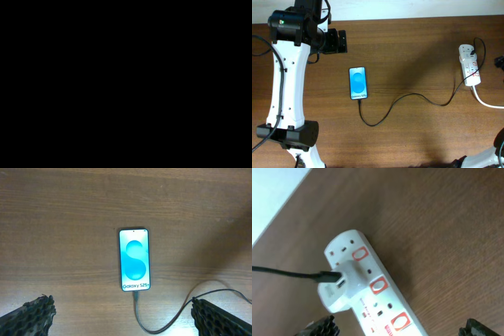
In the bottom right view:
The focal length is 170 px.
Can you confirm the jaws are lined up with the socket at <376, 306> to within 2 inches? No
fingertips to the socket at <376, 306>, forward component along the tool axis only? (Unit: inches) 4.3 inches
